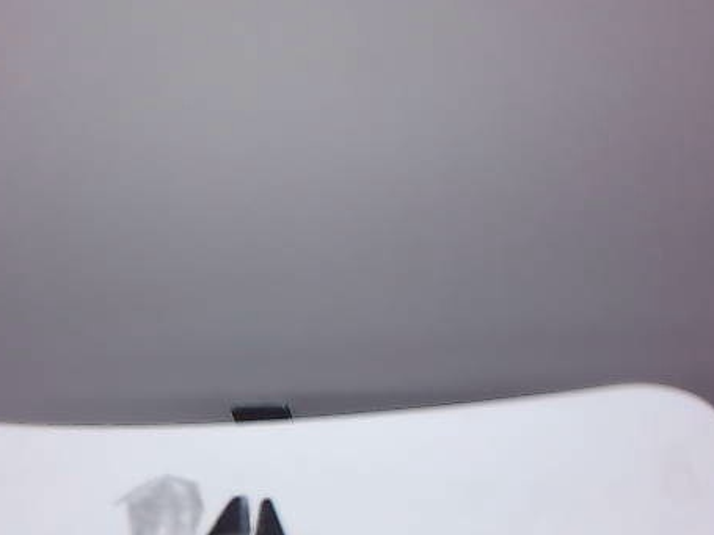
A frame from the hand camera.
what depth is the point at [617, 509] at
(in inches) 16 in.
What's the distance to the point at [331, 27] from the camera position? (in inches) 27 in.
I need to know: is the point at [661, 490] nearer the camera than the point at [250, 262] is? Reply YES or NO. YES.
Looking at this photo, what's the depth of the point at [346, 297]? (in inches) 34 in.
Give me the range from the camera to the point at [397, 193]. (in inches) 30 in.
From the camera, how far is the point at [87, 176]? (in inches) 33 in.
